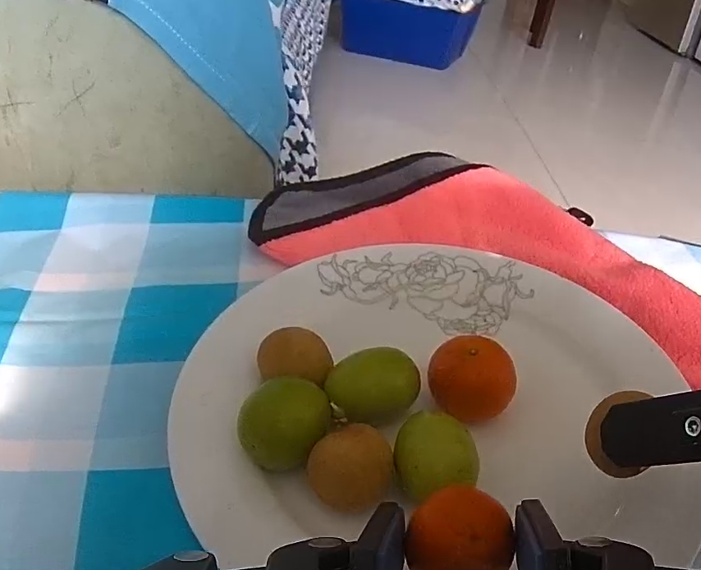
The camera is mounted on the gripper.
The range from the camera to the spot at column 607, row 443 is 157 mm.
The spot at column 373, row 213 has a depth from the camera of 327 mm.
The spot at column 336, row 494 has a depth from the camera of 182 mm.
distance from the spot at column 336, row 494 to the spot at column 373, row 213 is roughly 178 mm
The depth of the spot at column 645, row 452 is 143 mm.
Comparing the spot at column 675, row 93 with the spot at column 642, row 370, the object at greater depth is the spot at column 675, row 93.
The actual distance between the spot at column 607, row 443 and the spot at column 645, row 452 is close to 15 mm.
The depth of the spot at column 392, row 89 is 1519 mm.
